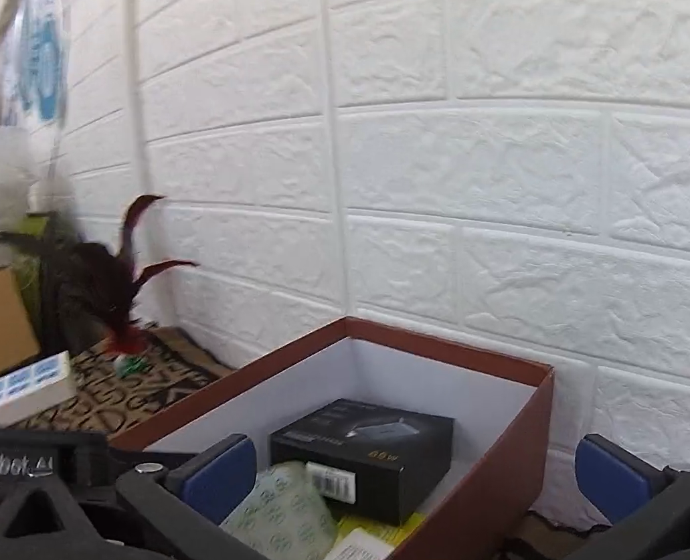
| the spot at (x=219, y=246) distance from viewpoint | 20.5 inches |
| depth difference (the spot at (x=181, y=118) farther than the spot at (x=462, y=556)) | 10.9 inches |
| nearer item, the spot at (x=51, y=331) vs the spot at (x=151, y=184) | the spot at (x=151, y=184) |
